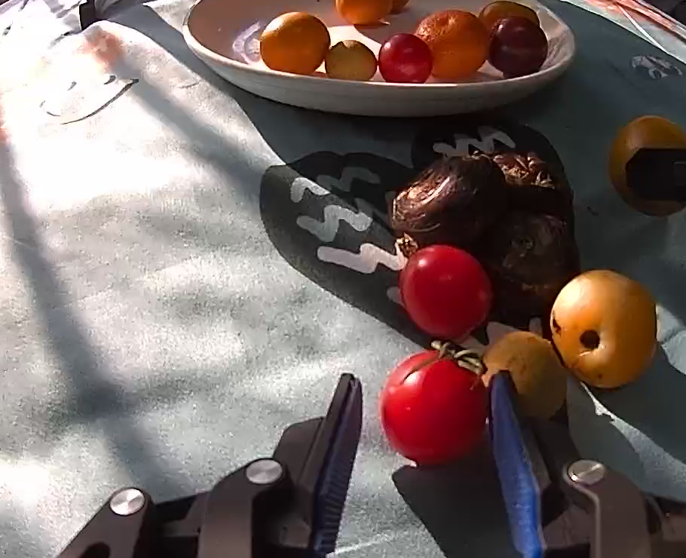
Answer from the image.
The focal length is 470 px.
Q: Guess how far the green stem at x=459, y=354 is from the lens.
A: ~0.123 meters
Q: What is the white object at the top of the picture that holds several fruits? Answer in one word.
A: Plate
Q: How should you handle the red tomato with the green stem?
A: Grip it gently to avoid bruising.
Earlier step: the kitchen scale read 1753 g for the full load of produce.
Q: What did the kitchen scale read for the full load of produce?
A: The kitchen scale read 1753 g.
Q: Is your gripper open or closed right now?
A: Your gripper is open.
